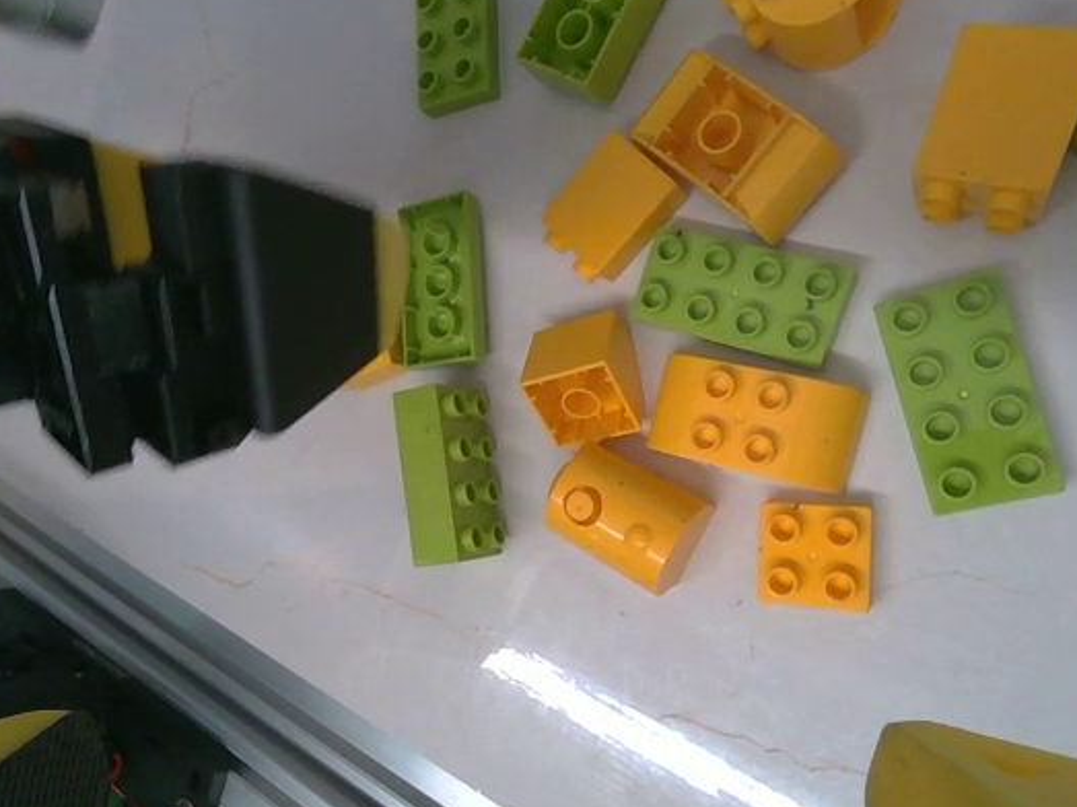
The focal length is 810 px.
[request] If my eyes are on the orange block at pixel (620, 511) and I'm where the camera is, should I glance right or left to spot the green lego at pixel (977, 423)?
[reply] right
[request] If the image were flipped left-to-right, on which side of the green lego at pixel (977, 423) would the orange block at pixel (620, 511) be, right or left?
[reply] right
